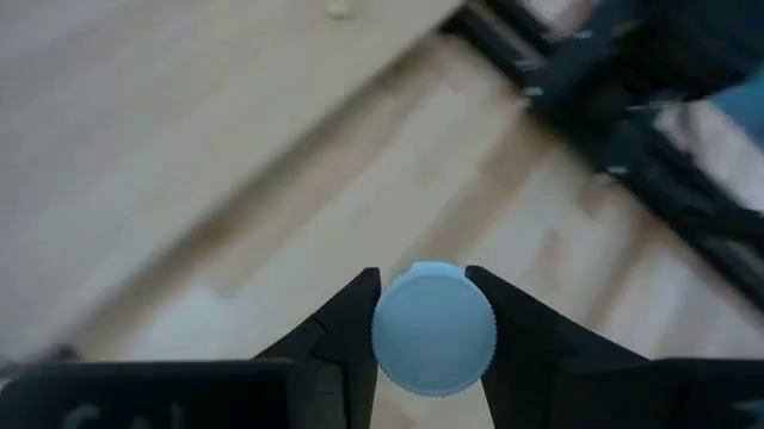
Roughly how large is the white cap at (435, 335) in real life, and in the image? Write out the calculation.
Real span ≈ 2.6 cm
Edge pixels: (392, 283), (475, 382)
Apparent span = √((475 − 392)² + (382 − 283)²) = 129 px
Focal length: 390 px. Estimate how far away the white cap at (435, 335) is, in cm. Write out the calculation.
Distance from the camera = focal length × real span ÷ apparent span = 390 × 2.6 ÷ 129 = 7.9 cm
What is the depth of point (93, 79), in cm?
23.5
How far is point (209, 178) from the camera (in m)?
0.237
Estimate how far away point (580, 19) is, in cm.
43.4
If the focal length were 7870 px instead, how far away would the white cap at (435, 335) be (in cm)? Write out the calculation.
Distance from the camera = focal length × real span ÷ apparent span = 7870 × 2.6 ÷ 129 = 158.6 cm
